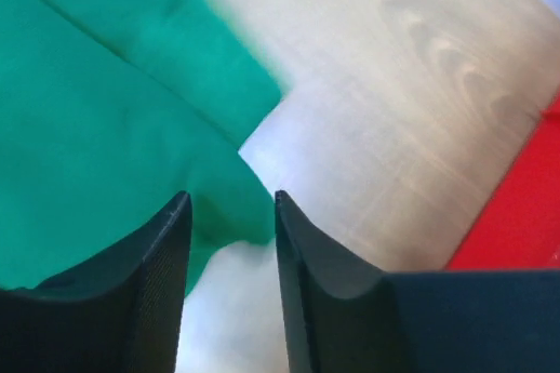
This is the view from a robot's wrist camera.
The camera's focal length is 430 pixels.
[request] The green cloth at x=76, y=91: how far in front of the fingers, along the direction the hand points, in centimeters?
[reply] roughly 5.2 cm
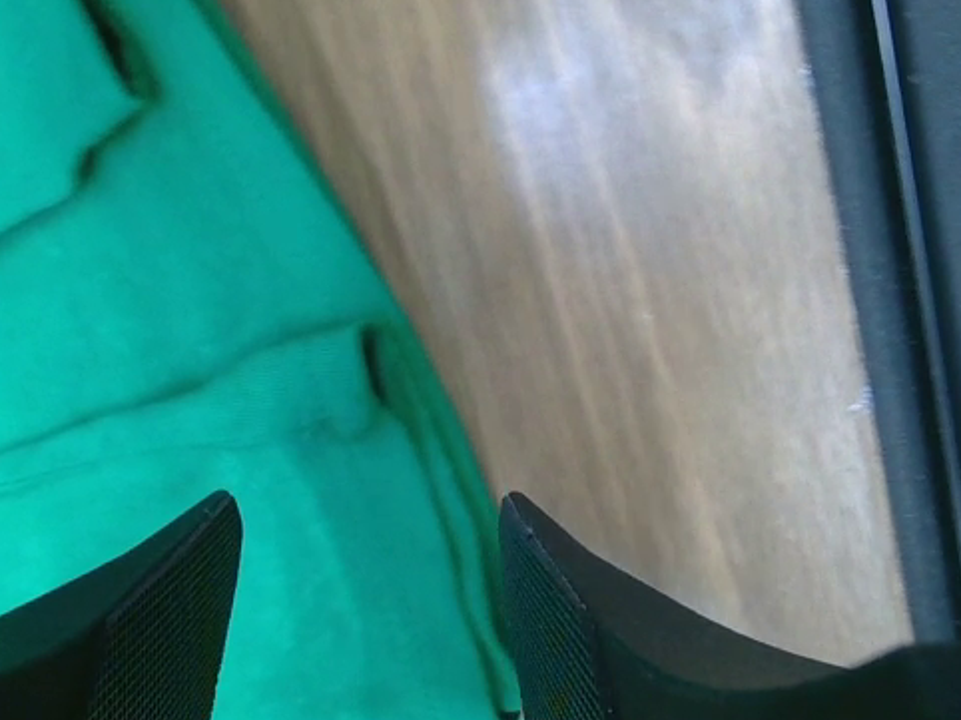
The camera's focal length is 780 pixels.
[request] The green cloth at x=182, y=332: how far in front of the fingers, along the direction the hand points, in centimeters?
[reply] roughly 5.2 cm
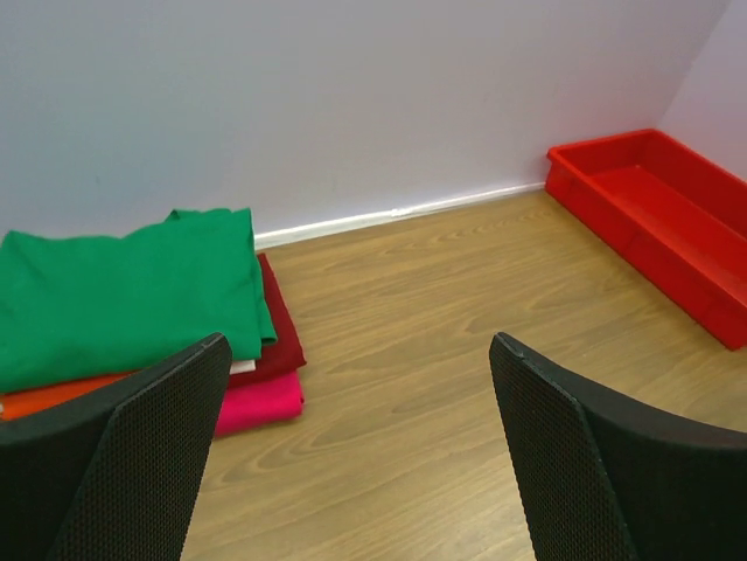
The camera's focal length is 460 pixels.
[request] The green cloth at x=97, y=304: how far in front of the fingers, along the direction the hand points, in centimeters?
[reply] roughly 18.9 cm
